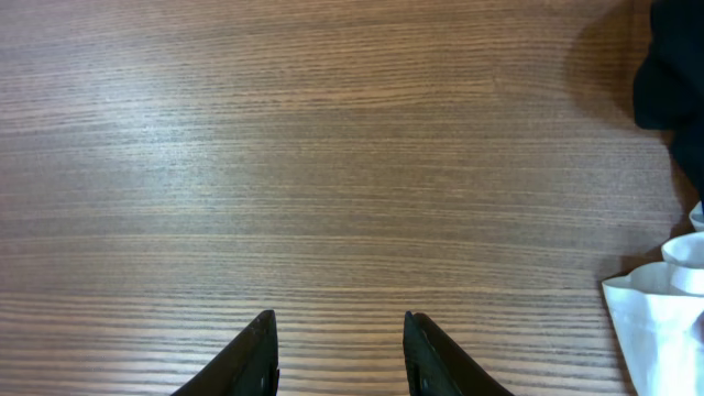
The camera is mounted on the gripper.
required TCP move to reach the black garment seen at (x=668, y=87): 168mm right / 46mm up / 123mm forward
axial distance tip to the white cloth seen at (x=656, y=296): 86mm
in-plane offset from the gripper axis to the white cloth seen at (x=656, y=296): 171mm right / 61mm down
